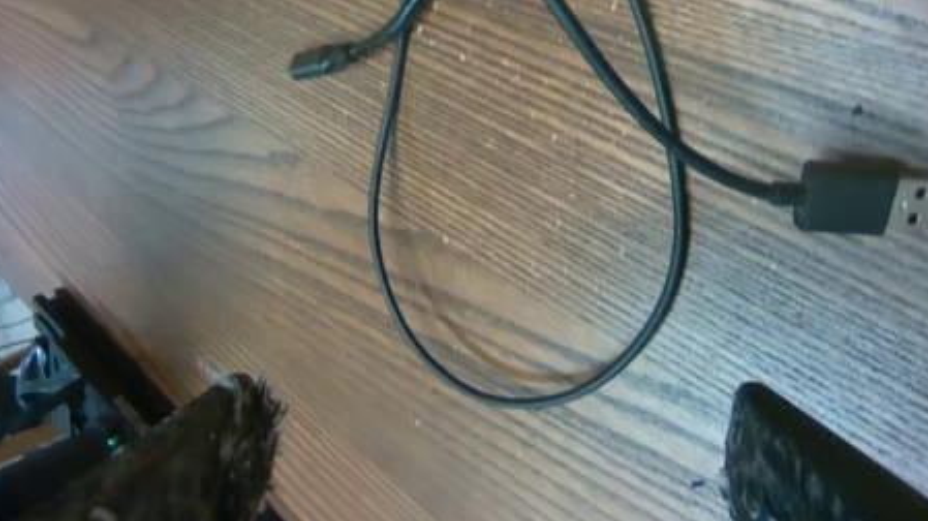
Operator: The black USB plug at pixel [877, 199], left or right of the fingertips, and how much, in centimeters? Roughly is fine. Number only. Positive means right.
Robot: 8
